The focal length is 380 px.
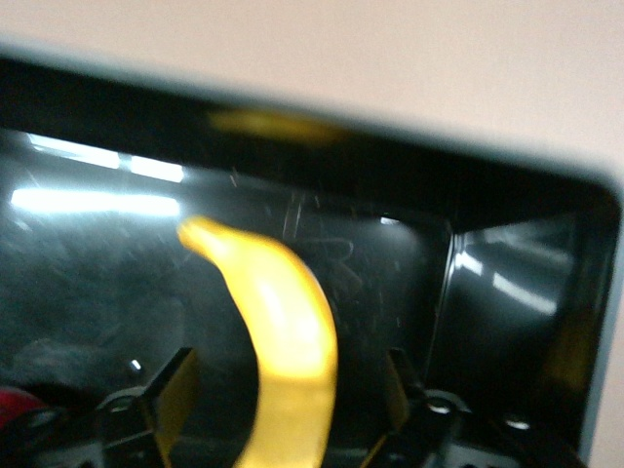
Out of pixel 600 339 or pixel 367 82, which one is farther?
pixel 367 82

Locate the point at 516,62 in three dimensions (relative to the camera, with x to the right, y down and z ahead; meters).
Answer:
(0.109, -0.095, 0.203)

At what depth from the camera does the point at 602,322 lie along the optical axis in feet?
0.364

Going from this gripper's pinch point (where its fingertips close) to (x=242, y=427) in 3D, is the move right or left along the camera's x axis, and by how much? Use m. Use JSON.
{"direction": "left", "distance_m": 0.027}

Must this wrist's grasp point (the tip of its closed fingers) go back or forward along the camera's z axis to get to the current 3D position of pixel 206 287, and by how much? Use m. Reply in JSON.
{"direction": "forward", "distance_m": 0.030}

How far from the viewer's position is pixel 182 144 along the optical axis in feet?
0.550

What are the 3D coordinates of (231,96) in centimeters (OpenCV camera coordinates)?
(-2.7, -4.5, 12.0)

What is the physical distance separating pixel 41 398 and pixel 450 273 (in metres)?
0.219

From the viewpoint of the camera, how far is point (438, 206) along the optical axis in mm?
184

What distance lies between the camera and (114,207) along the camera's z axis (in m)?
0.196

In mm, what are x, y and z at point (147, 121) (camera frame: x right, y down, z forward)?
(-66, -46, 148)

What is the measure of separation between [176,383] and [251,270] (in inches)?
2.03

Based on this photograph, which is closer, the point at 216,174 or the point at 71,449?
the point at 71,449

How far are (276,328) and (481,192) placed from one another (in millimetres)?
102

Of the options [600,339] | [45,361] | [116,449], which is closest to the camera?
[116,449]

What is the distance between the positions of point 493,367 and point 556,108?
0.474 ft

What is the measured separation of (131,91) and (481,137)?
168mm

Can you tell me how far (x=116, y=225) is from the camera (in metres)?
0.195

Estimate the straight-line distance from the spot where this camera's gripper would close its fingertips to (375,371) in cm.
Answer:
5.2

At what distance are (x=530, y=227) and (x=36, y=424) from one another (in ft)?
0.572

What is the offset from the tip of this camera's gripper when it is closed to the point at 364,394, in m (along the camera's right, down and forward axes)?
(0.036, 0.018, 0.030)

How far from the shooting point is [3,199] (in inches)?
7.64

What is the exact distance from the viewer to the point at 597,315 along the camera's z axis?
0.369 feet

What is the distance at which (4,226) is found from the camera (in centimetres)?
19.3

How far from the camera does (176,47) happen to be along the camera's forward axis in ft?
0.660

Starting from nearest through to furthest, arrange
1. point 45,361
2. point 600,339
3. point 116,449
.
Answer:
point 116,449, point 600,339, point 45,361
